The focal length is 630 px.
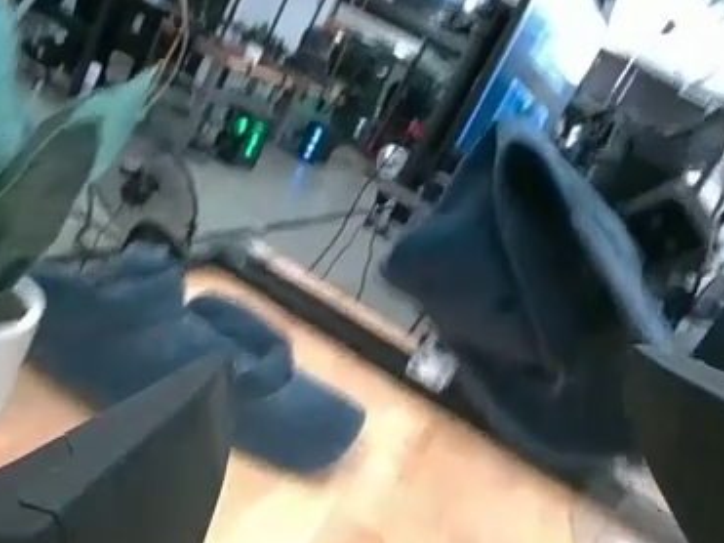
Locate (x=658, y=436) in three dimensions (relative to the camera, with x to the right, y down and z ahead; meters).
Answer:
(0.045, 0.025, 0.096)

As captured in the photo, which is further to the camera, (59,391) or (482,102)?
(482,102)

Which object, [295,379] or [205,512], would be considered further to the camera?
[295,379]

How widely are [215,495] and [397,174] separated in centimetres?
121.2

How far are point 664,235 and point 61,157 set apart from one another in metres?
0.370

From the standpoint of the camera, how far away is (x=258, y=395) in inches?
20.25

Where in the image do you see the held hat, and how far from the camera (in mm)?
(557, 274), 296 mm

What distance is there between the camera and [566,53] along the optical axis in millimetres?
1394

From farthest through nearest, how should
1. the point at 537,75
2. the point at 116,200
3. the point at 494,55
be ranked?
the point at 116,200 → the point at 537,75 → the point at 494,55

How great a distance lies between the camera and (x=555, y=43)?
1.299 meters

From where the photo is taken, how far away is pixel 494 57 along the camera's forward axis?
1112 mm

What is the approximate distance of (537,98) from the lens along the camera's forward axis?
54.75 inches

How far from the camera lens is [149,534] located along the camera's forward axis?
2.97 inches

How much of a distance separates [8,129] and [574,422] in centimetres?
36.4

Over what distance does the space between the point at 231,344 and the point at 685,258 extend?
0.349 meters

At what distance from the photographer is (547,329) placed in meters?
0.302

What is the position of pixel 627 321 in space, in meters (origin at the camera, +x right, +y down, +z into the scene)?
(0.124, 0.023, 0.293)

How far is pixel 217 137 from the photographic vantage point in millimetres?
5150
